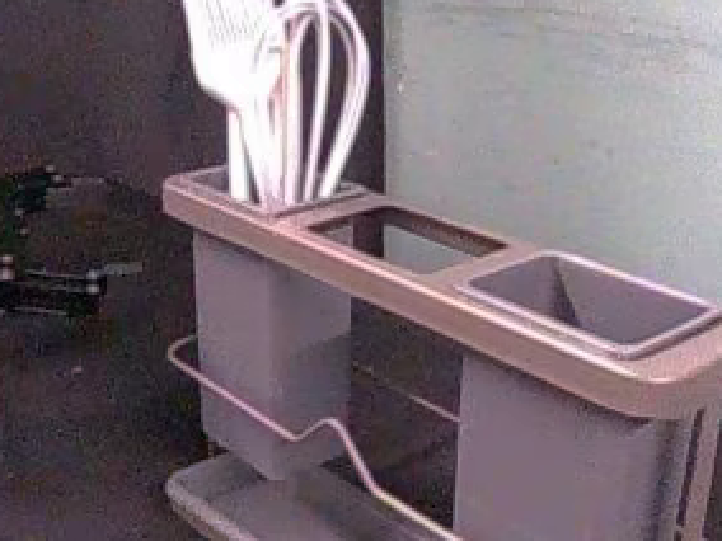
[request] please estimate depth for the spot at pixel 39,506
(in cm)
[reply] 47.0 cm.
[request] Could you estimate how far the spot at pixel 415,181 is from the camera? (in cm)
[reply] 108.5 cm.
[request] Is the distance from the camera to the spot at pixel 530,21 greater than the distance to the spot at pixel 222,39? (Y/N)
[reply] Y.
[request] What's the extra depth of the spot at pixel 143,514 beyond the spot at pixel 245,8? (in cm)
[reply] 8.1 cm.
